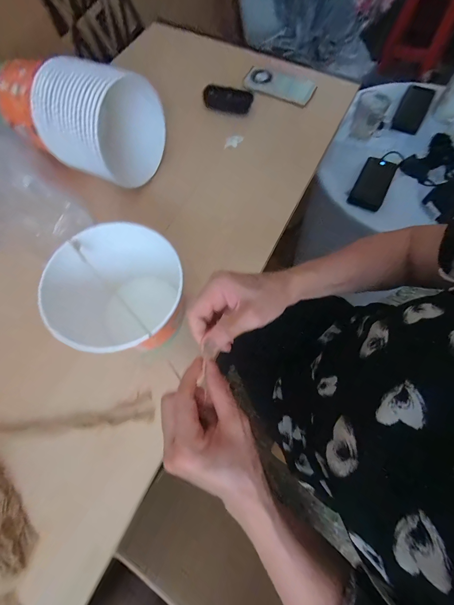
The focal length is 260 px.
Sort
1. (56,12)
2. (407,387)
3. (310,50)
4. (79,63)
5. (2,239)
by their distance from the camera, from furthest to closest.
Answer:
(310,50) > (56,12) > (2,239) > (79,63) > (407,387)

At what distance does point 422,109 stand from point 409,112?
0.032 meters

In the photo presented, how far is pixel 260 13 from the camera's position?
1.030m

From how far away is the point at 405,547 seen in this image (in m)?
0.187

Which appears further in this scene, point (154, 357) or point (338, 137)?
point (338, 137)

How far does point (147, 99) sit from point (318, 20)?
0.957 meters

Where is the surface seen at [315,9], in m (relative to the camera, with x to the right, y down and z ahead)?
(0.306, -1.017, 0.891)

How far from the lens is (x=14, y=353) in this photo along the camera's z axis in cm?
47.8

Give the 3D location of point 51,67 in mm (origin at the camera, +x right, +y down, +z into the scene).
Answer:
(-251, -335, 367)

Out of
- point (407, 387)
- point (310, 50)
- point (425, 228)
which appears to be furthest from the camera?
point (310, 50)

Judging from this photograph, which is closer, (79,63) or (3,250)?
(79,63)

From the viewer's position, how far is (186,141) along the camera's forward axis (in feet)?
1.966

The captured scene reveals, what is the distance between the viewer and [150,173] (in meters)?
0.538

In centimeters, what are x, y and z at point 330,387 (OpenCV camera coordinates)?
(13.3, 11.0, 33.1)

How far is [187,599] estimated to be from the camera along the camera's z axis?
51.1cm

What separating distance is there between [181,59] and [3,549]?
98.7cm

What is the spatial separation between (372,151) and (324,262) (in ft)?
1.826

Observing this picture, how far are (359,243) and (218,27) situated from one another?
1464 mm

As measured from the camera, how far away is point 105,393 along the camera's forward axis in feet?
1.316

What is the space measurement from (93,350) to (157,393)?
0.147 meters

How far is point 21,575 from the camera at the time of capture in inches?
12.31

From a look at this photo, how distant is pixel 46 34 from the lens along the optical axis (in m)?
0.549

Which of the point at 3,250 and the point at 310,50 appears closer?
the point at 3,250
